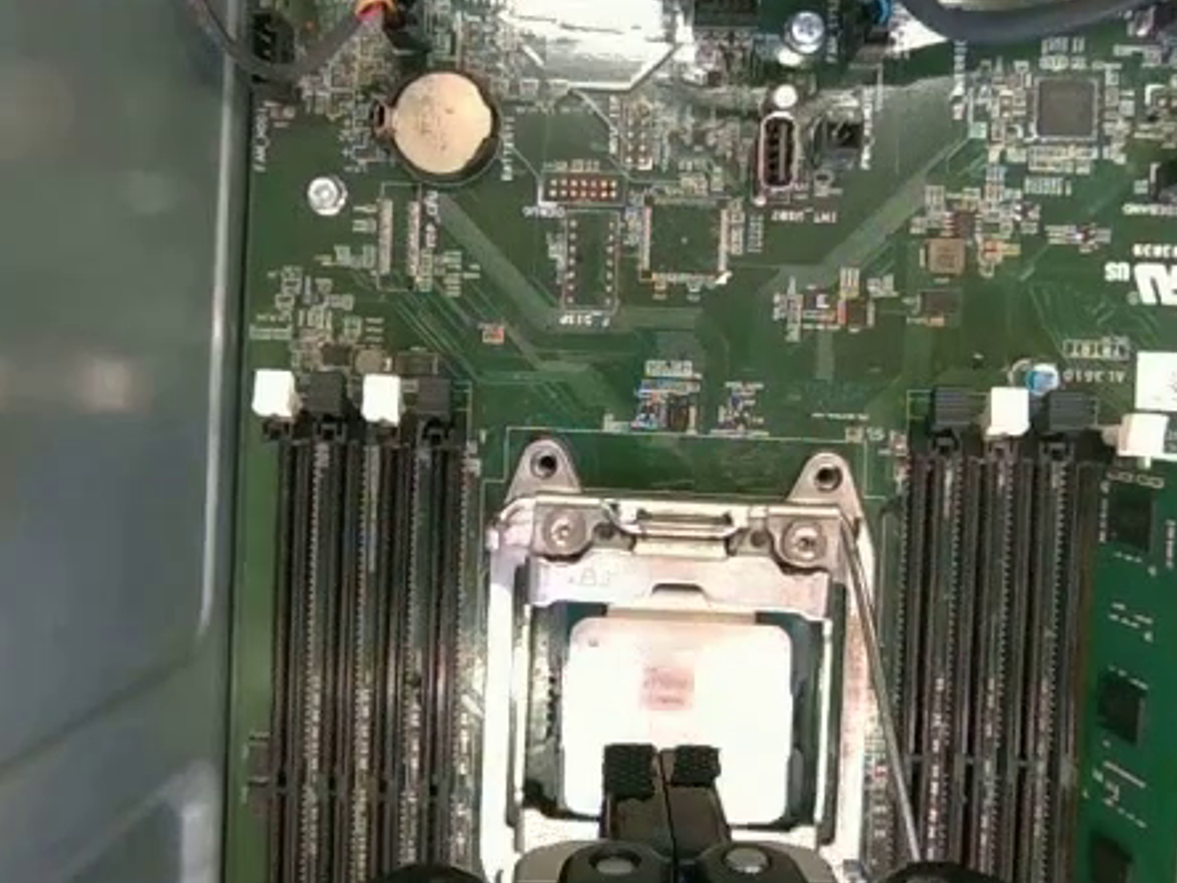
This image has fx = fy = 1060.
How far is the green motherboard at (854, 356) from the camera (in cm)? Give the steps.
Real size ≈ 16.4 cm
Edges: (839, 861), (865, 13)
Size in the image = √((865 − 839)² + (861 − 13)²) = 848 px
Distance from the camera = focal length × real size / size in the image = 1060 × 16.4 / 848 = 20.5 cm
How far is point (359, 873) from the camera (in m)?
0.209
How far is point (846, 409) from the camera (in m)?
0.208
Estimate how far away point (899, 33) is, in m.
0.207
